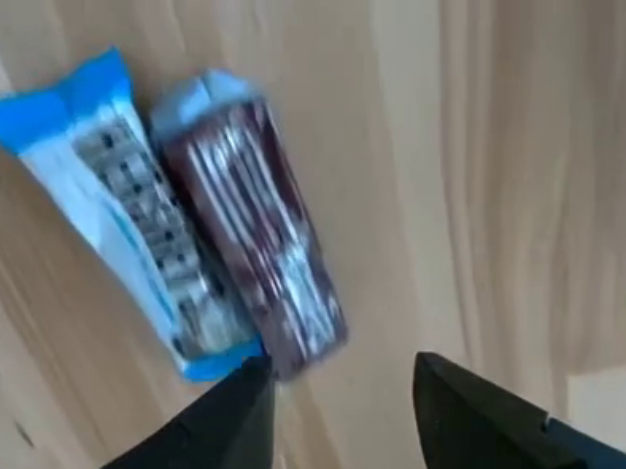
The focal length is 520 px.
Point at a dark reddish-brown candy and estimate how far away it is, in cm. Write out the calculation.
Location: (259, 223)
Edges: (190, 82), (327, 355)
Size in the image = √((327 − 190)² + (355 − 82)²) = 305 px
True size ≈ 8.0 cm
Distance = focal length × true size ÷ size in the image = 520 × 8.0 ÷ 305 = 13.6 cm
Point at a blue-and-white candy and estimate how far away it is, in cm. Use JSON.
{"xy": [142, 223], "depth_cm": 12.8}
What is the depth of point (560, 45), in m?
0.121
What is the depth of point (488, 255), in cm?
14.7
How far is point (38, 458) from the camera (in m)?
0.183
